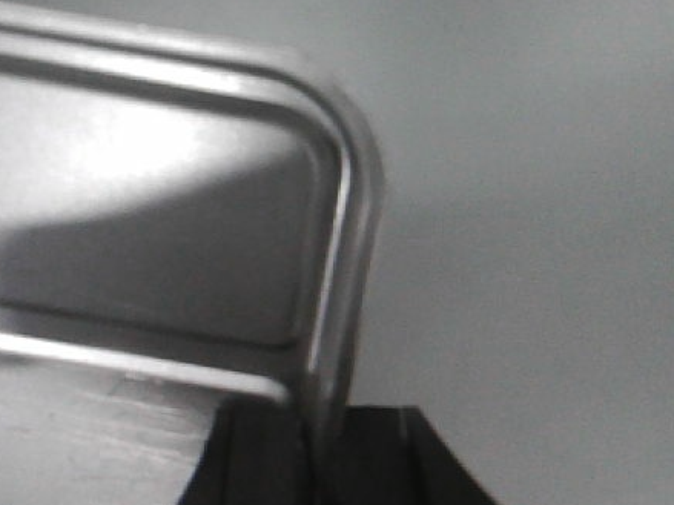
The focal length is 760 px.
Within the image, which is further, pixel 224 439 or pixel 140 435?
pixel 140 435

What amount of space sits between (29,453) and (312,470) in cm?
6.7

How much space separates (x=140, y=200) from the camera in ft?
0.395

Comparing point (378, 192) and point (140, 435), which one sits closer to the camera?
point (378, 192)

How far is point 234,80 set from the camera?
0.108 meters

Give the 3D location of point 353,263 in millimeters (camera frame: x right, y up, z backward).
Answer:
(2, -2, -112)

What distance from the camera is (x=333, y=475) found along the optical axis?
0.324ft

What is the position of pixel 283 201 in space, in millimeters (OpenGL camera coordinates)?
(-8, 8, -117)

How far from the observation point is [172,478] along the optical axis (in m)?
0.144

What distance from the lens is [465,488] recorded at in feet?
0.303

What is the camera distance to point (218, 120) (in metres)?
0.114

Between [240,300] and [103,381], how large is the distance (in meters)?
0.036

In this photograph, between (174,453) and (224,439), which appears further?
(174,453)

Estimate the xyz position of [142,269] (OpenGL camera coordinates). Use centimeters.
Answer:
(-3.2, -0.3, -12.3)

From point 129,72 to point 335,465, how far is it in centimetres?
6.2

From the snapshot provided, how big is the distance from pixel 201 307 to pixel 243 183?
0.90 inches

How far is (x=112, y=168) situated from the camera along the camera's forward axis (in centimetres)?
11.9

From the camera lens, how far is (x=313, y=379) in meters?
0.115

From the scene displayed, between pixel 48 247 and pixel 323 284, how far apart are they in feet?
0.149

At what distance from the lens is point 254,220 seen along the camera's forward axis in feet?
0.388

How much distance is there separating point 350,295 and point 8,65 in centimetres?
6.2
